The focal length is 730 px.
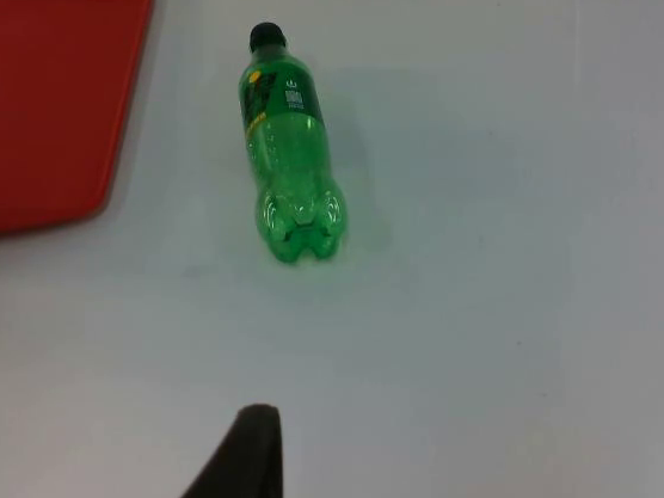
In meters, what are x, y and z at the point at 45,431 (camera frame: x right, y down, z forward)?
(-0.169, 0.108, 0.429)

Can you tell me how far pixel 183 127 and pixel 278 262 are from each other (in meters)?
0.169

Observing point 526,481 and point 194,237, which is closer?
point 526,481

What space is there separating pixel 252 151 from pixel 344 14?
242 millimetres

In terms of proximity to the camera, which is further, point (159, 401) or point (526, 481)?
point (159, 401)

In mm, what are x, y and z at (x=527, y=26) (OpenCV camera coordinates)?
(179, -204, 681)

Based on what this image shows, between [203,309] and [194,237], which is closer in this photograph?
[203,309]

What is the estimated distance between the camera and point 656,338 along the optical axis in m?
0.460

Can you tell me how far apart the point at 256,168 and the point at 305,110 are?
0.055m

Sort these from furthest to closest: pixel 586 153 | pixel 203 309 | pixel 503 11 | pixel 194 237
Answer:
1. pixel 503 11
2. pixel 586 153
3. pixel 194 237
4. pixel 203 309

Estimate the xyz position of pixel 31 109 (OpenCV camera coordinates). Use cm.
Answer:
(-25.4, -11.8, 61.5)

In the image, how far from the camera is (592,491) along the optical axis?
39.8 centimetres

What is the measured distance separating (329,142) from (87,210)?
19.5 centimetres

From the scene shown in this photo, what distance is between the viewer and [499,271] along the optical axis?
1.630 feet

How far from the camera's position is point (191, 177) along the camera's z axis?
56.4 cm

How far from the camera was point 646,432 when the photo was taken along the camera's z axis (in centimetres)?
41.9

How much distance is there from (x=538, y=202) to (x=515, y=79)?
0.146m

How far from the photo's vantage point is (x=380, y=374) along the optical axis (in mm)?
447

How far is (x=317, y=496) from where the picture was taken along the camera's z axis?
0.399 m

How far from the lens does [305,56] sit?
663 millimetres

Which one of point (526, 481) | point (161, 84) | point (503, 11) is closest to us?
point (526, 481)

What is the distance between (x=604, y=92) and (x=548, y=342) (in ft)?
0.856

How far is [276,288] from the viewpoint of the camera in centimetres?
49.3
